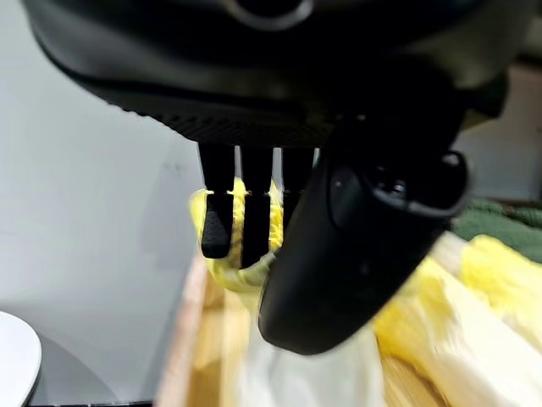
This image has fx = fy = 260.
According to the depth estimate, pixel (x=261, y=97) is 5 cm from the camera.
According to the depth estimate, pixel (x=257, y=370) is 15 cm from the camera.
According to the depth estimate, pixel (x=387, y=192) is 4 cm from the camera.
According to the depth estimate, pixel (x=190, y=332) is 18 cm from the camera.
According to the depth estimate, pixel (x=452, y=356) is 18 cm from the camera.
